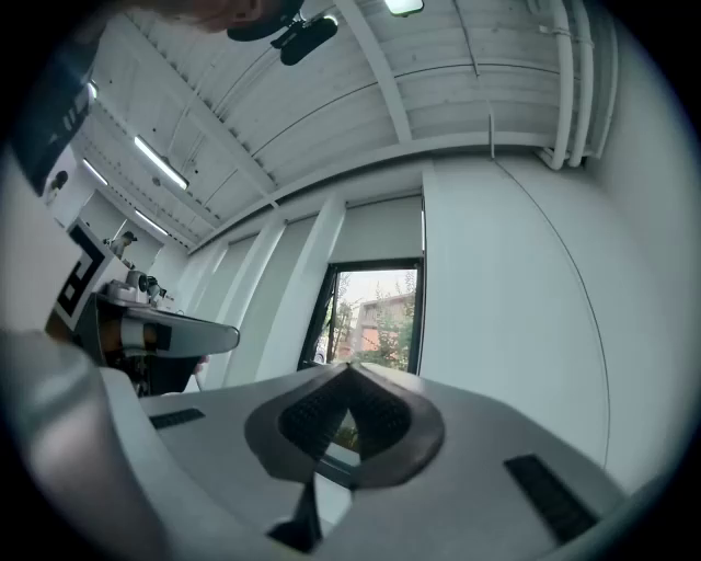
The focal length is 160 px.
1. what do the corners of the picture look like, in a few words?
black, from the fisheye lens
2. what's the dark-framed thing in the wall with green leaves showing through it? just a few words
a window
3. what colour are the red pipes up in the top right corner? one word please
white
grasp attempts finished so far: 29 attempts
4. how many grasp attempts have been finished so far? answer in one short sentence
29 grasp attempts have been finished so far.
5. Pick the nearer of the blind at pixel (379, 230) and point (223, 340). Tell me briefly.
Point (223, 340) is the nearer one.
